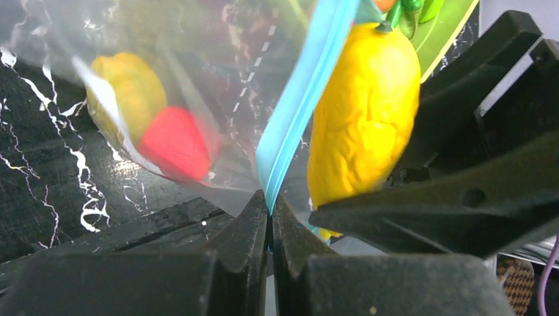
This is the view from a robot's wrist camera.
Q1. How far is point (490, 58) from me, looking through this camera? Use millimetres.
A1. About 149 millimetres from the camera.

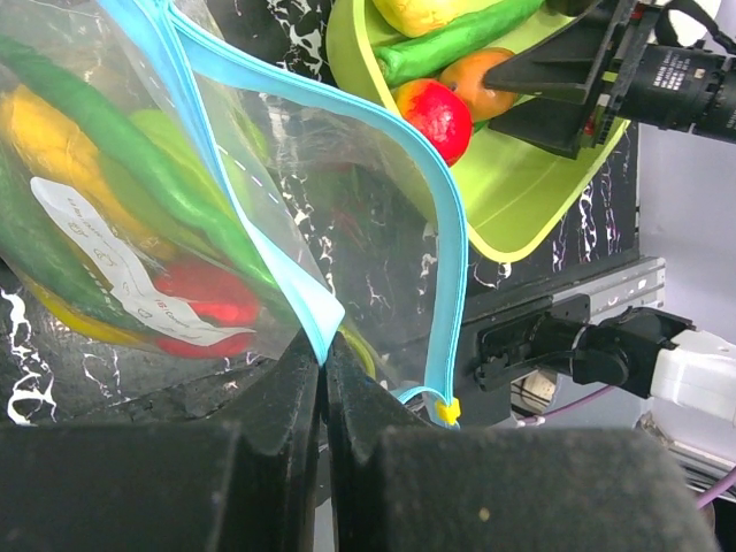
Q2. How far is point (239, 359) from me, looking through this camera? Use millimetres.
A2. About 385 millimetres from the camera.

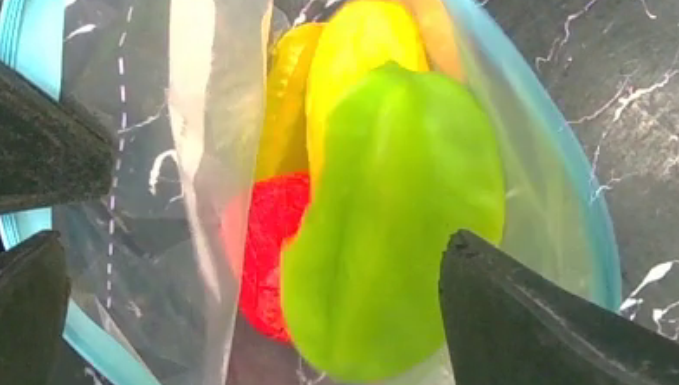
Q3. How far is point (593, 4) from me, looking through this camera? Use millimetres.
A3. About 344 millimetres from the camera.

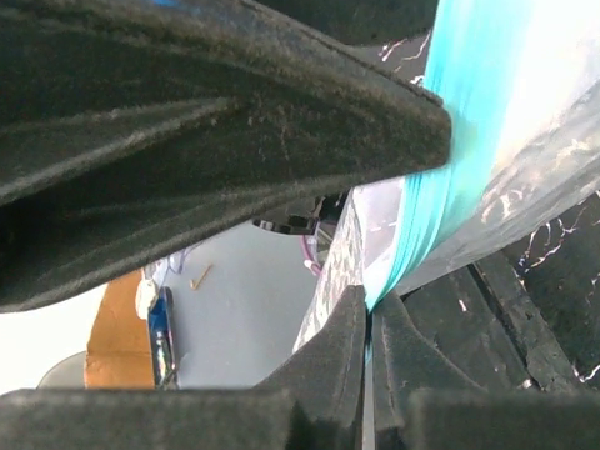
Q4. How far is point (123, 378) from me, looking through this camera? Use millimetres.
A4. About 1371 millimetres from the camera.

